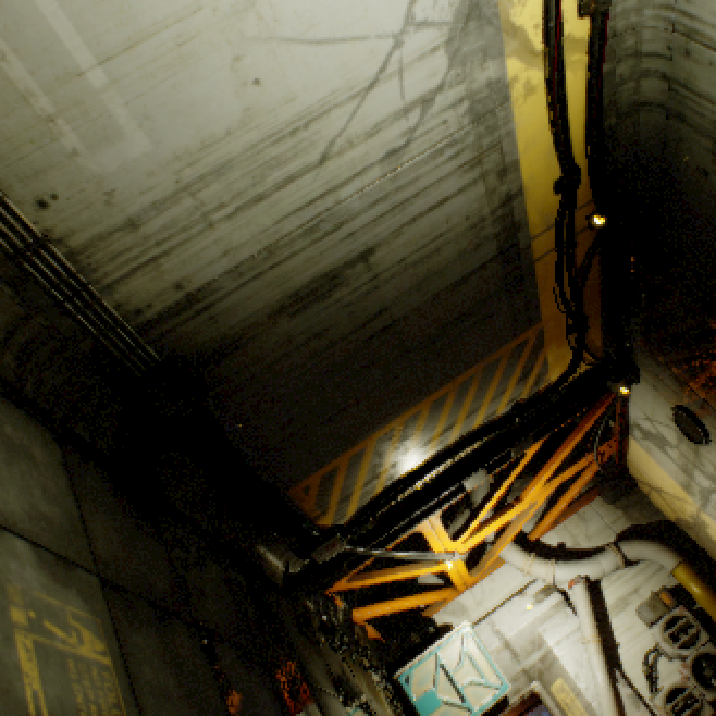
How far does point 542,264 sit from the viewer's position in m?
9.20

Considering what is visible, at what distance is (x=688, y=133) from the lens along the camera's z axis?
7592mm

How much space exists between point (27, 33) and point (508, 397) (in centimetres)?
838

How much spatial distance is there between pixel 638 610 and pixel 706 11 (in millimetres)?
12263

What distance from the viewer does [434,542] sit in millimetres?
13555

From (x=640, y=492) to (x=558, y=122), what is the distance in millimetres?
11490

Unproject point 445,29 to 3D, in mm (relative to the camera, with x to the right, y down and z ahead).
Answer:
(803, -2970, 6144)

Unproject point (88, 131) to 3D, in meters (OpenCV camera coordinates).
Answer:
(-2.00, -1.71, 5.35)

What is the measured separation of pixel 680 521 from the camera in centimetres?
1513

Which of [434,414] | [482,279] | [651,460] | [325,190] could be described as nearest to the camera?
[325,190]

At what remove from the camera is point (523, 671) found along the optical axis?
15.1m

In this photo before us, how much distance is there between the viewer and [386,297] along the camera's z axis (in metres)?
8.15

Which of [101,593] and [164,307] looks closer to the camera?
[101,593]

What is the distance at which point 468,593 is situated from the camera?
16.3m

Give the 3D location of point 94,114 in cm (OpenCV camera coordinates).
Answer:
(-193, -182, 528)

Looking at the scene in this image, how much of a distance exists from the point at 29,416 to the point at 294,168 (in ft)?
10.2

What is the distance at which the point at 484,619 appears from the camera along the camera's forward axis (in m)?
15.4

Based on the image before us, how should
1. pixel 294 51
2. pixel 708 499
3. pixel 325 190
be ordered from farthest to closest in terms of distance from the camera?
1. pixel 708 499
2. pixel 325 190
3. pixel 294 51

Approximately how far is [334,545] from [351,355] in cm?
402

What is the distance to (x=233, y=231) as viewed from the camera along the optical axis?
6.55 m

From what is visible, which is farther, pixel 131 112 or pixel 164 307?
pixel 164 307

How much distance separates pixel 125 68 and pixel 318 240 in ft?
8.23

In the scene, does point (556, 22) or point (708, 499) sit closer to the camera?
point (556, 22)
